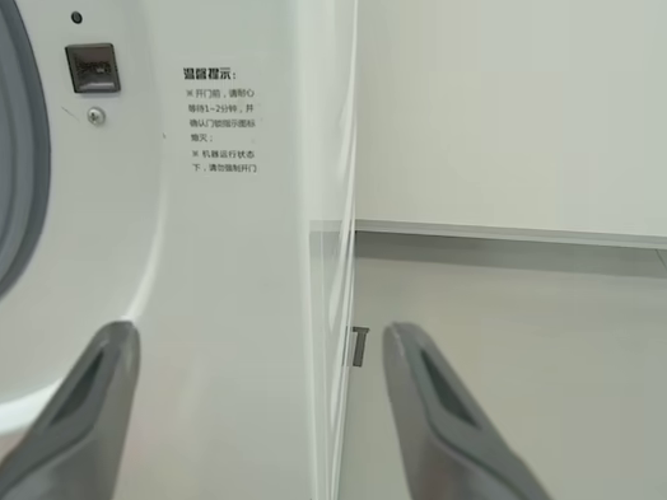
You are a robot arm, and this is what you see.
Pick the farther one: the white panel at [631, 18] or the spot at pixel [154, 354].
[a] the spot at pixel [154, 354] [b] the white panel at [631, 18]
b
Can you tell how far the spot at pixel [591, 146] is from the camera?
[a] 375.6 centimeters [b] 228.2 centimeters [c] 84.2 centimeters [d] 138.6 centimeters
c
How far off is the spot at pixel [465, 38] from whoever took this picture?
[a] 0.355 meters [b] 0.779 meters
b
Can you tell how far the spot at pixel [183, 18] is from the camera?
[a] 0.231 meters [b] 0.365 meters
a
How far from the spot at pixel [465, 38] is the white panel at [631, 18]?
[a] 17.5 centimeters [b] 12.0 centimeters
a
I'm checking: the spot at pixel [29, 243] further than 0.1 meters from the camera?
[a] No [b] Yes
b
